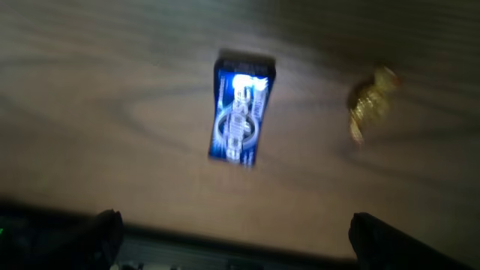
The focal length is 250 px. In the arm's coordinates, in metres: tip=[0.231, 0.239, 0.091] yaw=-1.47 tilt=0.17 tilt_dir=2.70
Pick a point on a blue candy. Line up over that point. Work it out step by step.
Blue candy: at (240, 112)
Where the gripper would land: (252, 110)
Offset right in the picture ≈ -0.008 m
Offset up in the picture ≈ -0.002 m
Picture right, in the arm's axes = (cos(yaw), sin(yaw)) = (cos(-1.47), sin(-1.47)) = (0.101, -0.995)
Picture up, in the arm's axes = (-sin(yaw), cos(yaw)) = (0.995, 0.101)
Move = offset right × picture right + offset up × picture up = -0.008 × (0.101, -0.995) + (-0.002) × (0.995, 0.101) = (-0.003, 0.008) m
New position = tip + move = (0.231, 0.239) + (-0.003, 0.008) = (0.228, 0.247) m
Distance to move = √((-0.003)² + 0.008²) = 0.009 m
Lined up already (within 0.02 m)? 0.009 < 0.02, so yes
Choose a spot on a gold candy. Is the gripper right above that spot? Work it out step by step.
Gold candy: at (372, 104)
Where the gripper would land: (252, 110)
Offset right in the picture ≈ 0.083 m
Offset up in the picture ≈ 0.003 m
Picture right, in the arm's axes = (cos(yaw), sin(yaw)) = (cos(-1.47), sin(-1.47)) = (0.101, -0.995)
Picture up, in the arm's axes = (-sin(yaw), cos(yaw)) = (0.995, 0.101)
Move = offset right × picture right + offset up × picture up = 0.083 × (0.101, -0.995) + 0.003 × (0.995, 0.101) = (0.011, -0.082) m
New position = tip + move = (0.231, 0.239) + (0.011, -0.082) = (0.242, 0.157) m
Distance to move = √(0.011² + (-0.082)²) = 0.083 m
Lined up (within 0.02 m)? 0.083 ≥ 0.02, so no
